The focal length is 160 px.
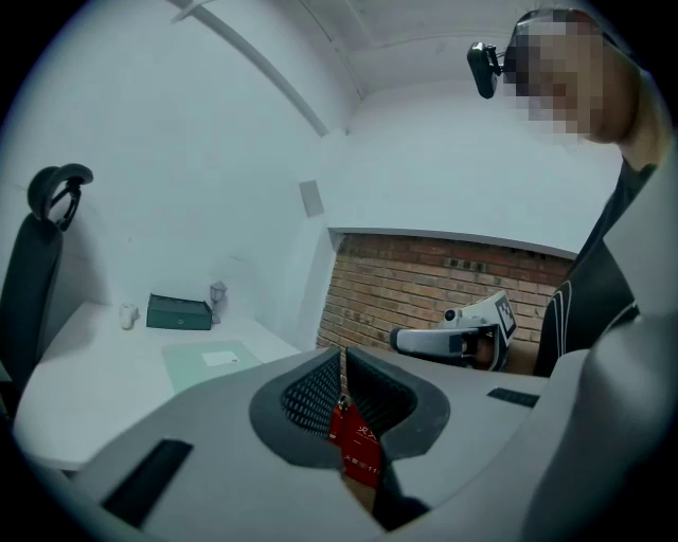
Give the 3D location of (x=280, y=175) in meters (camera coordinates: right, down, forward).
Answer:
(-0.346, -0.544, 0.814)

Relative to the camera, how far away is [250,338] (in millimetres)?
581

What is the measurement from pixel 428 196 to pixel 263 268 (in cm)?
96.7

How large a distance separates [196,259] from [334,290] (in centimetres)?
78.2

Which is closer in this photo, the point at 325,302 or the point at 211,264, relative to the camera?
the point at 211,264

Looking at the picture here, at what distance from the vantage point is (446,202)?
68.2 centimetres

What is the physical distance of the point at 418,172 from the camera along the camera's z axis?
78.5 centimetres

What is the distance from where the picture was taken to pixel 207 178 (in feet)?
1.670

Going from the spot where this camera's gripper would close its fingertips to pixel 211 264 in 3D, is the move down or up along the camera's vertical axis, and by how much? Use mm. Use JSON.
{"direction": "up", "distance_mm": 76}

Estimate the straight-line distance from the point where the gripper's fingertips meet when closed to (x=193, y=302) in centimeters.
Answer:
76.1

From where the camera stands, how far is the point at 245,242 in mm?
725

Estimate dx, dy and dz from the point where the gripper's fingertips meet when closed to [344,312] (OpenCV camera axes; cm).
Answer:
(2.1, 21.9, 86.1)

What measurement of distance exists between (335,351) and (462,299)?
0.836m

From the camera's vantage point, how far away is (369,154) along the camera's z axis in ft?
3.243

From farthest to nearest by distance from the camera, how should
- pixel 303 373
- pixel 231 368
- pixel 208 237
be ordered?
pixel 208 237
pixel 231 368
pixel 303 373

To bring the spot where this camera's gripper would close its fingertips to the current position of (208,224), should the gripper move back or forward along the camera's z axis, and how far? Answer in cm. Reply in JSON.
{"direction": "forward", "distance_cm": 45.2}

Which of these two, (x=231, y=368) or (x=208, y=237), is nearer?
(x=231, y=368)

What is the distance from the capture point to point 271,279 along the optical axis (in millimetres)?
885

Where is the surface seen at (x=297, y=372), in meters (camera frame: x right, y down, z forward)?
(-0.022, 0.053, 0.072)

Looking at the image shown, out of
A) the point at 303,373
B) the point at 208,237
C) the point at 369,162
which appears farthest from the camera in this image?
the point at 369,162

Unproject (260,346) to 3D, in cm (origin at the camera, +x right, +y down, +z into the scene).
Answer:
(-30.5, 29.7, 53.9)

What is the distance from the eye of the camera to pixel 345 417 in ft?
2.112

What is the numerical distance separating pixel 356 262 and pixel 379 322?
39.6 cm

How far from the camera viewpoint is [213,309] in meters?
0.593

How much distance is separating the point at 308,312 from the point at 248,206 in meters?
0.691

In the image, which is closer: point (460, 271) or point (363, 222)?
point (460, 271)

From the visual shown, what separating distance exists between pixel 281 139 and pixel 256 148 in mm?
190
